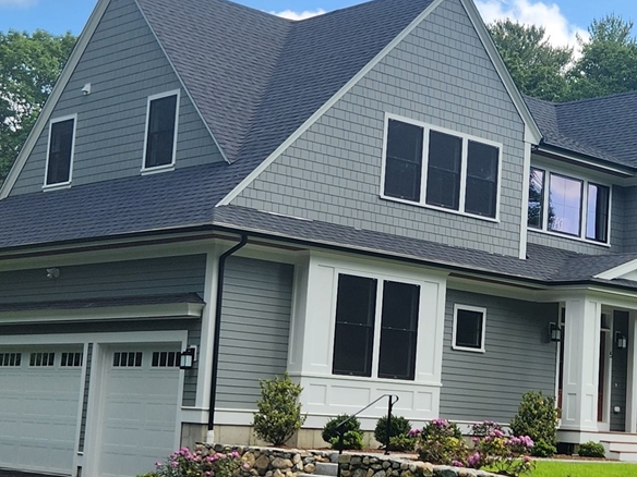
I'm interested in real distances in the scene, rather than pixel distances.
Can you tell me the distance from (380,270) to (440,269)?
4.02 feet

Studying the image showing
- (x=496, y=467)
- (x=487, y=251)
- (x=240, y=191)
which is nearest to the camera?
(x=496, y=467)

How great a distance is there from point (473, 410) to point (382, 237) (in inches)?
148

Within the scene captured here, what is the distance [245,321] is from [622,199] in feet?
37.0

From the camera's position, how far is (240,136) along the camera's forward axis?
21039 mm

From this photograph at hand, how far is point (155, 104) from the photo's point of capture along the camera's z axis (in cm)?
2211

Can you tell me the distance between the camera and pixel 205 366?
1870 cm

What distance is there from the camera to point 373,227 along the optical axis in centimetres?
2104

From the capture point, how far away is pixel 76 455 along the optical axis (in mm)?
20796

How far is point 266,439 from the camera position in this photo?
60.3ft

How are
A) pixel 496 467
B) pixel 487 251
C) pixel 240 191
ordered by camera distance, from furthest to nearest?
pixel 487 251, pixel 240 191, pixel 496 467

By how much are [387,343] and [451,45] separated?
19.9 ft

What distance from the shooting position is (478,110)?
74.6 ft

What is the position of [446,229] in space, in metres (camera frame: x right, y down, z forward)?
(2.35, -0.17, 22.05)

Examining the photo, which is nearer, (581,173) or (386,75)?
(386,75)

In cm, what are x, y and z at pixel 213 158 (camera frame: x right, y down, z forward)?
(-178, -136, 2058)

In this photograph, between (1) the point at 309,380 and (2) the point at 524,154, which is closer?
(1) the point at 309,380

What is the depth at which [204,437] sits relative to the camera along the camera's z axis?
18.5 meters

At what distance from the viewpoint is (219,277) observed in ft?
61.9

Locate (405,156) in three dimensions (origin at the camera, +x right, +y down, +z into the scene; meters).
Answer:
(1.57, -1.49, 21.69)

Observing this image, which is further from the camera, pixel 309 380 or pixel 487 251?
pixel 487 251

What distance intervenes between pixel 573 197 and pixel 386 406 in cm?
805

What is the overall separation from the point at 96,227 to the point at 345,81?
4.94 m
